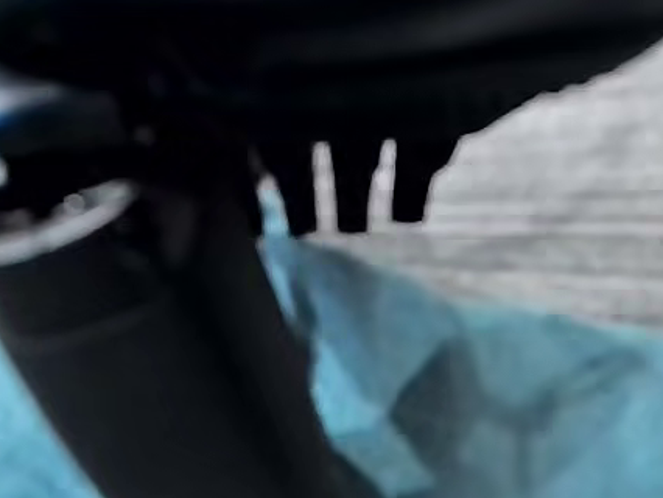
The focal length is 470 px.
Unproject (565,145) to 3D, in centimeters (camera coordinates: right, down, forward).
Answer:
(13.5, -6.0, 26.4)

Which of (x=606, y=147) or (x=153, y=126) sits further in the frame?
(x=606, y=147)

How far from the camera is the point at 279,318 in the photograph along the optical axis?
8.5 cm

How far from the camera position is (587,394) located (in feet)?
0.642

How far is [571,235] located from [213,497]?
0.737ft

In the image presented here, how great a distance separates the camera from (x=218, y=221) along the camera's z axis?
0.234 feet

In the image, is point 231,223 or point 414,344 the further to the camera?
point 414,344

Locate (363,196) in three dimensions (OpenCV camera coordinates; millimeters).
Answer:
(9, -15, 131)

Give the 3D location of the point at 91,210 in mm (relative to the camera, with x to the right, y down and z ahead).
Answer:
(-31, -5, 62)

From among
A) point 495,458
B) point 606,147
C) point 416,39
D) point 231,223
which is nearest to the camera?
point 416,39

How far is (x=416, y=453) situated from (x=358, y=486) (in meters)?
0.027

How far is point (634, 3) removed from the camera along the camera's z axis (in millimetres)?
51

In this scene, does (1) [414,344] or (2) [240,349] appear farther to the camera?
(1) [414,344]

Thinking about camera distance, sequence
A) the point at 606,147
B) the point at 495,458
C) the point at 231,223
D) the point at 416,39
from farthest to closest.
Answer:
the point at 606,147, the point at 495,458, the point at 231,223, the point at 416,39

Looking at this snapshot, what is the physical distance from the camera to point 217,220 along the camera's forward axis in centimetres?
7.1

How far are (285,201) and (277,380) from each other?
58mm

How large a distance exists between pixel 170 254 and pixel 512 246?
23.2 cm

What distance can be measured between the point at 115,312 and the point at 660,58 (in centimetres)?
30.4

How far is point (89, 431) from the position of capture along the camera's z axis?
74mm

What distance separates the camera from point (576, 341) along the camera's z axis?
0.215 metres

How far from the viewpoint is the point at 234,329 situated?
7.4 cm

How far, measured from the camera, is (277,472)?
84 mm
